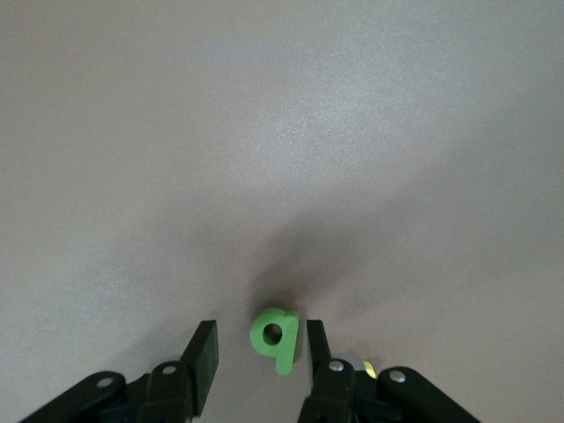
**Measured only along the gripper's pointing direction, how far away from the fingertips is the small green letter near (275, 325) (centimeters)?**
2.0 centimeters

